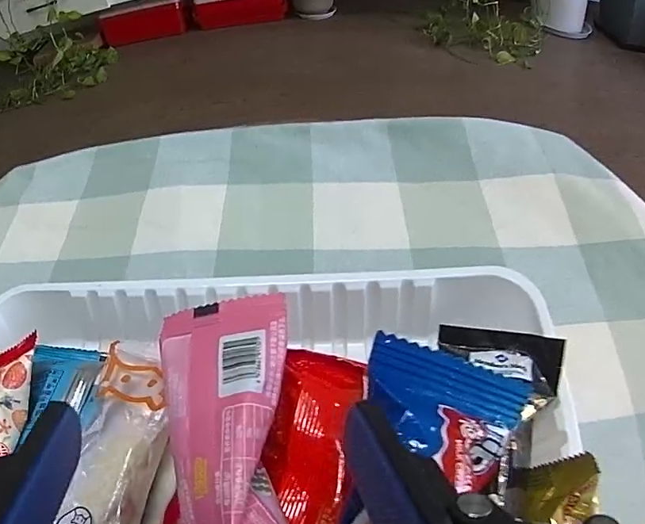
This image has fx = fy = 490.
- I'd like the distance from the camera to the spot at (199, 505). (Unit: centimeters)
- Maybe 12.9 centimeters.
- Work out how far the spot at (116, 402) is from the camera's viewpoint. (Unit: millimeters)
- Approximately 162 millimeters.
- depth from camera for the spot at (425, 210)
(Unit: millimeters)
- 285 millimeters, roughly.
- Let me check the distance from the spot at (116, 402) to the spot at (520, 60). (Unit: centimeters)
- Around 166.8 centimeters, point to point.
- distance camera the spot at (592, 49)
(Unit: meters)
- 1.549 meters or so.
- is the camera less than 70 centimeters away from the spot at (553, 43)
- No
